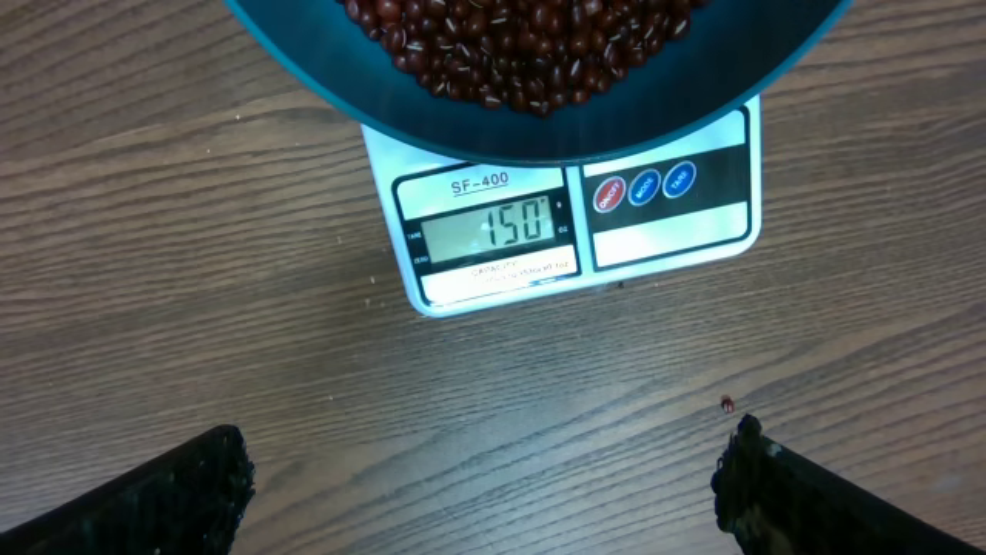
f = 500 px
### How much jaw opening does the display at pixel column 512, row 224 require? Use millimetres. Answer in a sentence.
From the image, the width of the display at pixel column 512, row 224 is estimated at 18 mm.

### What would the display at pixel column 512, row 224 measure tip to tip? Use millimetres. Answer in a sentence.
The actual length of the display at pixel column 512, row 224 is close to 52 mm.

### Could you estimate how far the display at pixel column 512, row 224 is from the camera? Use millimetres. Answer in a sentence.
Along the camera's viewing axis, the display at pixel column 512, row 224 is 205 mm out.

